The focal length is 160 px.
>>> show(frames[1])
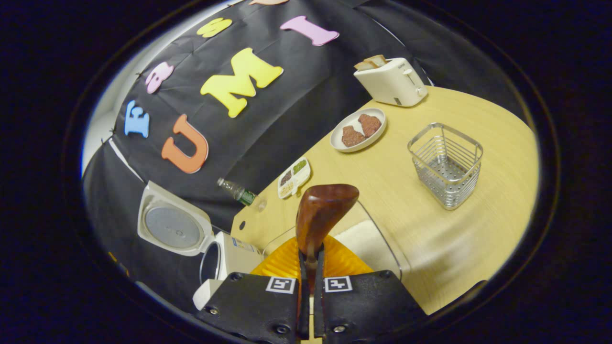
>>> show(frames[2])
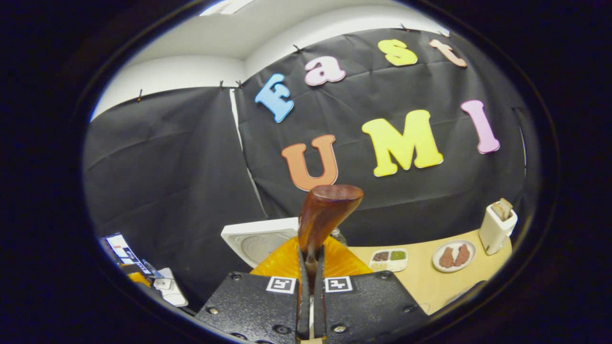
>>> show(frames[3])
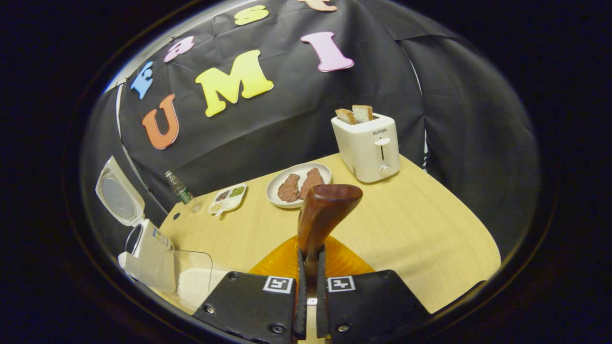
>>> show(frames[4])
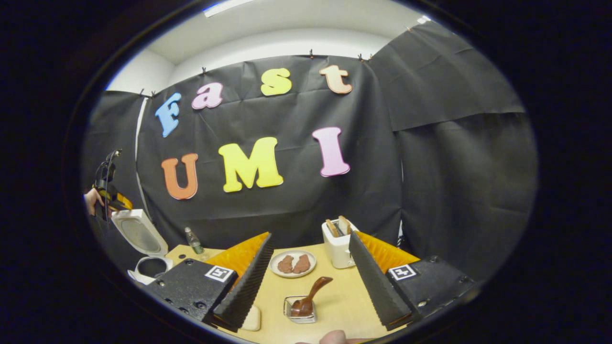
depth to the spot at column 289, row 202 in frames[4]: 840 millimetres
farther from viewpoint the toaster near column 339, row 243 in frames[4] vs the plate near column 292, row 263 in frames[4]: the plate
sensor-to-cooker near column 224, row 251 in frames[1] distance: 259 millimetres
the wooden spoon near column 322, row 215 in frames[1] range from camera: 81 millimetres
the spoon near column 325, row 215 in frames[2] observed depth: 82 millimetres
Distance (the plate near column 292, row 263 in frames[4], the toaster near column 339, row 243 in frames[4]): 258 millimetres
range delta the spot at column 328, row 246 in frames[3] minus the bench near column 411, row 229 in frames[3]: -103 millimetres
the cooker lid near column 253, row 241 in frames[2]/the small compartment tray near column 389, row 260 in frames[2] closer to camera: the cooker lid
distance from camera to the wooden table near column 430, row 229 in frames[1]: 168 millimetres
